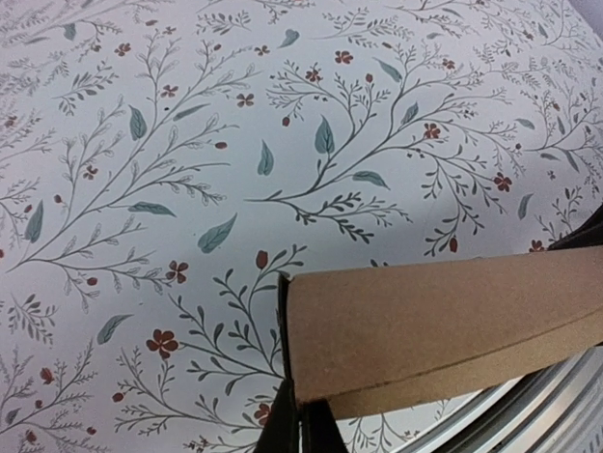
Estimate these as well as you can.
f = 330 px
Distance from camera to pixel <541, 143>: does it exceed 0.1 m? yes
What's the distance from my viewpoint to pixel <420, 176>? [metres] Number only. 0.227
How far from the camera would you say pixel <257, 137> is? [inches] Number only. 8.8
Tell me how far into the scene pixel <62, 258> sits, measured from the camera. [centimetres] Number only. 18.8
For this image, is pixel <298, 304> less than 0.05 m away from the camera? no
